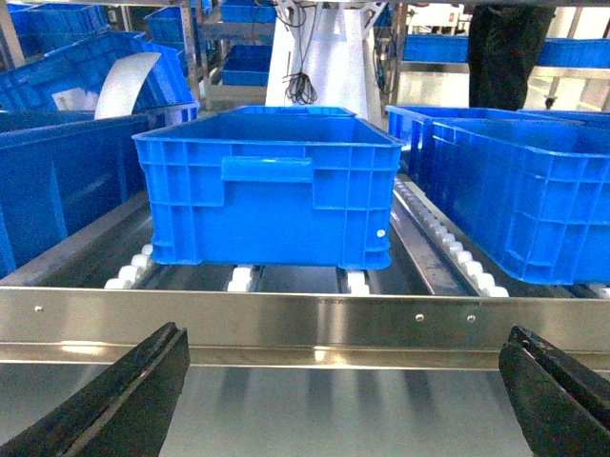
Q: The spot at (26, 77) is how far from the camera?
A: 0.843 meters, roughly.
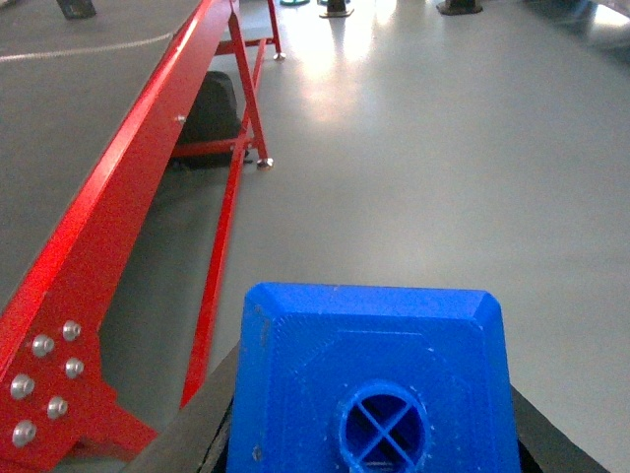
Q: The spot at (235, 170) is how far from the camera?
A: 1.729 meters, roughly.
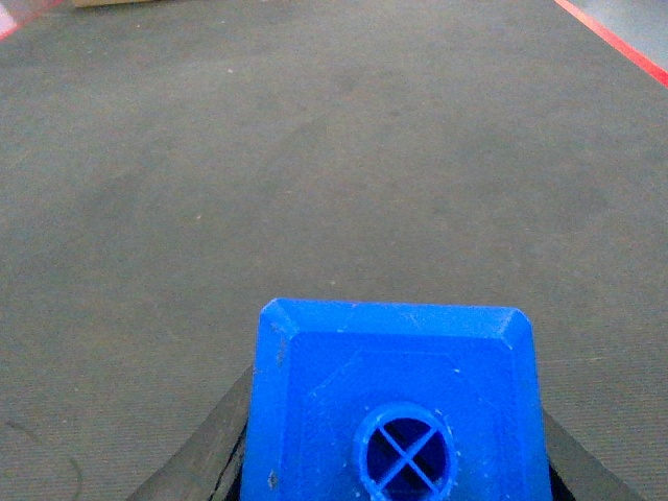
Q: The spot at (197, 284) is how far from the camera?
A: 0.396 meters, roughly.
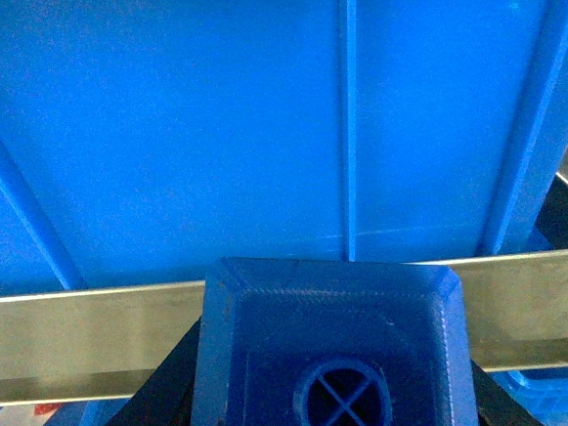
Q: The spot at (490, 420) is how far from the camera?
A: 0.061 meters, roughly.
